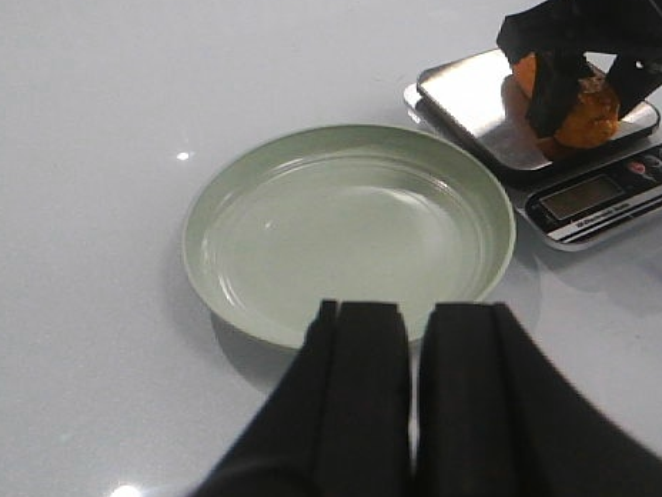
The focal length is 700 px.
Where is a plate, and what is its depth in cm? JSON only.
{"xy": [338, 212], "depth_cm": 45.9}
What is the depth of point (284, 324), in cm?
38.3
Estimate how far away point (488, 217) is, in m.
0.438
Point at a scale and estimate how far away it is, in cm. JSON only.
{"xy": [579, 196], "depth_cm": 44.6}
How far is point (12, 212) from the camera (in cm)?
47.3
